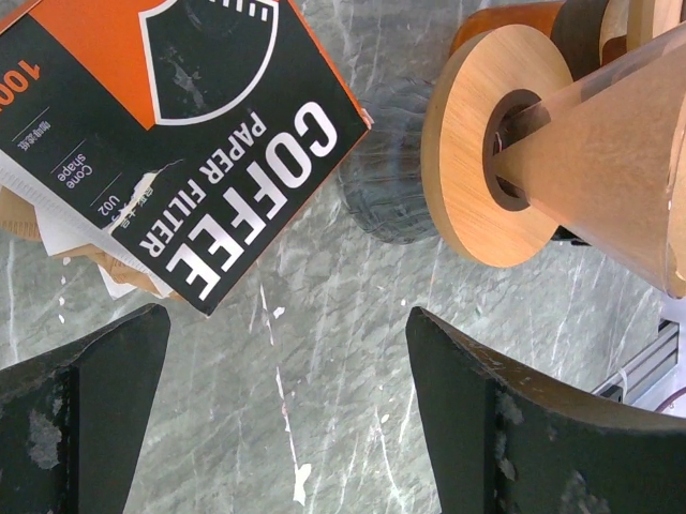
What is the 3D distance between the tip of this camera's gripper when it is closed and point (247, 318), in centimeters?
14.2

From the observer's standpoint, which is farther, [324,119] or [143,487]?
[143,487]

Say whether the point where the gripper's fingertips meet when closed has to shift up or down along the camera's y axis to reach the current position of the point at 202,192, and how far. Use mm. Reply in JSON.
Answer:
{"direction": "up", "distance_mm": 47}

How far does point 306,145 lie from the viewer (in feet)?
0.748

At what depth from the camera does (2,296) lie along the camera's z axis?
0.660 feet

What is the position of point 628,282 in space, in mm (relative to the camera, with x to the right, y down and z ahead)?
(359, 32, 611)

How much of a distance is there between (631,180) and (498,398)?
12.4 cm

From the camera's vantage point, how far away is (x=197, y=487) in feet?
0.917

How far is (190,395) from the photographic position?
26.7cm

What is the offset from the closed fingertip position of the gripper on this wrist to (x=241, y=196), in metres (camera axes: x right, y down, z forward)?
(-0.028, -0.046, 0.063)

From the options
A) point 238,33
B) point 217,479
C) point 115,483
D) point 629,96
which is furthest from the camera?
point 217,479

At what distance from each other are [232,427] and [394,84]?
241 millimetres

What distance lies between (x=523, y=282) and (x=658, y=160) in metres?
0.318

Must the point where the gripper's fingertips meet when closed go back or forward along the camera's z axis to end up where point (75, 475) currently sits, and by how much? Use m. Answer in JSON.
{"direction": "back", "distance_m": 0.063}

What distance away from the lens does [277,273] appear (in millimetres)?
291

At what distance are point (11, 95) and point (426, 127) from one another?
6.49 inches

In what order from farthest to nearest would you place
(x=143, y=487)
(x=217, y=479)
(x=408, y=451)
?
(x=408, y=451) > (x=217, y=479) > (x=143, y=487)

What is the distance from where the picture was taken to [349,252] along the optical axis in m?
0.325

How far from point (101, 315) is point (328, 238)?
0.484ft

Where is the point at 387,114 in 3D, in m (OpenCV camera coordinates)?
(0.026, -0.086, 0.280)

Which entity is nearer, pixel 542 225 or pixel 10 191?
pixel 10 191

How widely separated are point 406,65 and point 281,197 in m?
0.166

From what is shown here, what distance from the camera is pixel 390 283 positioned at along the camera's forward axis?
13.93 inches

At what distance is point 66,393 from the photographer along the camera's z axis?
0.268 ft

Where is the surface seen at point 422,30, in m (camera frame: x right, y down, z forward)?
(0.056, -0.161, 0.334)

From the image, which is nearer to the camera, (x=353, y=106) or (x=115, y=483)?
(x=115, y=483)

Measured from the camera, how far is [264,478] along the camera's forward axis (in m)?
0.310
